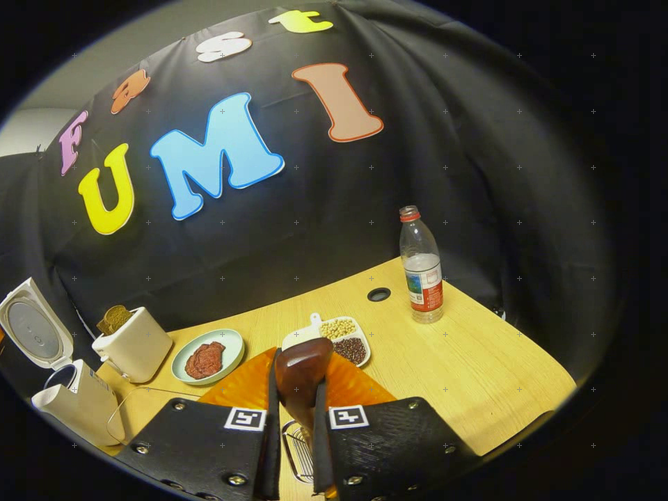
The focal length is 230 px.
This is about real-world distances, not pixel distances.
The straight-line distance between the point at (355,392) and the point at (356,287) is 45.3 cm.
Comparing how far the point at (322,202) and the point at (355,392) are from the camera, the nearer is the point at (355,392).
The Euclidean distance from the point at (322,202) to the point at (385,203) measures 15.9 cm.
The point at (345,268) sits 58.0 cm from the camera.
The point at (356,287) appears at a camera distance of 53.9 cm.
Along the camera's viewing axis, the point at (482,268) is 57.4 cm out.
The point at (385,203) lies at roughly 53.8 cm from the camera.
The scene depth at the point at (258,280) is 55.8 cm.
